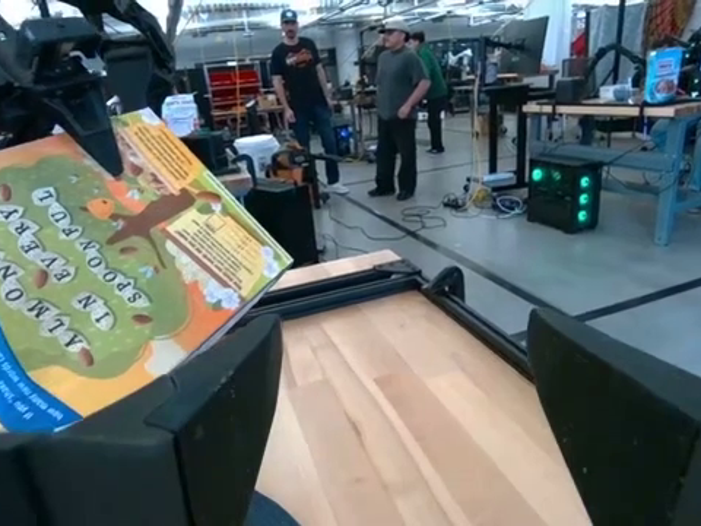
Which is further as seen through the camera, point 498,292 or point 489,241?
point 489,241

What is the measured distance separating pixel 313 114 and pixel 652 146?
8.513ft

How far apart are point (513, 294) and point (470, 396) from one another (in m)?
2.165

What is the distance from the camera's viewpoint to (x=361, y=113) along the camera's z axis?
5235mm

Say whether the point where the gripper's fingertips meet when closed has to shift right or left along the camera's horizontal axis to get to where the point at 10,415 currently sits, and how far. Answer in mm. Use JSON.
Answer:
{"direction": "left", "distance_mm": 208}

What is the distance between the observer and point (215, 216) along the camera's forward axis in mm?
417

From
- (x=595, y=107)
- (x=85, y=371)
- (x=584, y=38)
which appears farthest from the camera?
(x=584, y=38)

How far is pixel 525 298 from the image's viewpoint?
246.7 centimetres

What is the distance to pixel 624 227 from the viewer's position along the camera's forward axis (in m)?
3.301

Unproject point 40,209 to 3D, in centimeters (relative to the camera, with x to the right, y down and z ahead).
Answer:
(-21.9, -3.8, 33.1)

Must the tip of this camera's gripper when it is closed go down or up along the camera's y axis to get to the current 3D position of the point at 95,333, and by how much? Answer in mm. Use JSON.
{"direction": "down", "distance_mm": 30}

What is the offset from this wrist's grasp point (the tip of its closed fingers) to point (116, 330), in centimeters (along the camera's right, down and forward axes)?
(-17.4, 2.9, 21.9)

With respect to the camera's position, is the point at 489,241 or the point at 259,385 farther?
the point at 489,241

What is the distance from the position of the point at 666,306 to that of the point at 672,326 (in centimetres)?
20.3

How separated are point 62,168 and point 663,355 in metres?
2.168

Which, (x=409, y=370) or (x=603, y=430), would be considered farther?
(x=409, y=370)

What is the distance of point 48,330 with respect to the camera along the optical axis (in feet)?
0.993

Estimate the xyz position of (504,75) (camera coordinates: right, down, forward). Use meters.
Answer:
(1.266, -1.543, 3.857)

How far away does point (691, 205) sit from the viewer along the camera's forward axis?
3.047 m

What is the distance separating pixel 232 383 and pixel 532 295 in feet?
8.516

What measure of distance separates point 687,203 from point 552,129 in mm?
1277

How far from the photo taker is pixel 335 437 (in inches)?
17.63

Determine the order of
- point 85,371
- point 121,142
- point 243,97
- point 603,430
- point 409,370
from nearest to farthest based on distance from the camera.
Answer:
point 603,430 → point 85,371 → point 121,142 → point 409,370 → point 243,97

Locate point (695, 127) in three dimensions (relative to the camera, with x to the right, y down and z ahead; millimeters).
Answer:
(2218, -867, 2996)

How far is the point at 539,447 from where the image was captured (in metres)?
0.408

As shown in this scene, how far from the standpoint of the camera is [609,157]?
3.142 meters

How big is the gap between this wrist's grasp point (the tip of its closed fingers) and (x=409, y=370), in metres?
0.445
